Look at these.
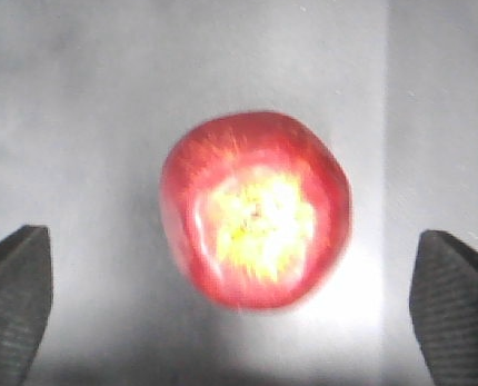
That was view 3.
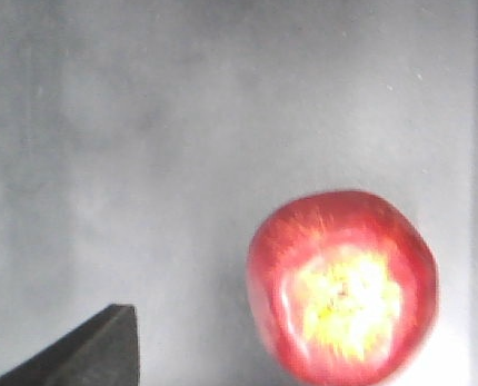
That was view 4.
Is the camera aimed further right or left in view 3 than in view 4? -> right
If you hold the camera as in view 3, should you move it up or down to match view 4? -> up
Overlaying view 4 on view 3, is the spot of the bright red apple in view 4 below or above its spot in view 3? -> below
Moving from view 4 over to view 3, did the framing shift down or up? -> down
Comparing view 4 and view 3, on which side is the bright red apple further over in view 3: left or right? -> left
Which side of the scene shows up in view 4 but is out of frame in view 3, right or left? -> left
